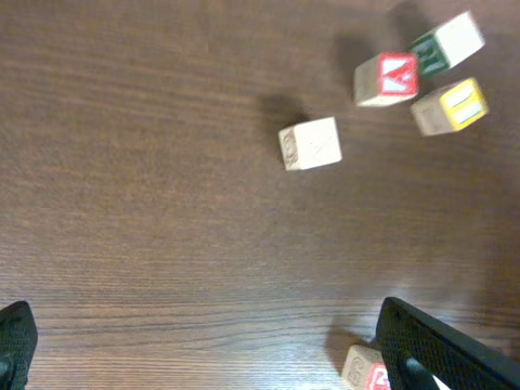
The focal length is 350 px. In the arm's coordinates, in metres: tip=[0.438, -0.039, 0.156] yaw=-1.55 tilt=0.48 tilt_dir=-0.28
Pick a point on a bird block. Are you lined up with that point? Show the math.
Bird block: at (387, 75)
Where the gripper would land: (173, 240)
Gap right in the image ≈ 0.148 m
Gap up in the image ≈ 0.119 m
Image right, in the arm's axes = (cos(yaw), sin(yaw)) = (cos(-1.55), sin(-1.55)) = (0.021, -1.000)
Image up, in the arm's axes = (-sin(yaw), cos(yaw)) = (1.000, 0.021)
Move = gap right · image right + gap up · image up = 0.148 · (0.021, -1.000) + 0.119 · (1.000, 0.021) = (0.122, -0.146) m
Target = tip + move = (0.438, -0.039) + (0.122, -0.146) = (0.560, -0.185) m
Distance to move = √(0.122² + (-0.146)²) = 0.190 m
Lined up (within 0.02 m)? 0.190 ≥ 0.02, so no
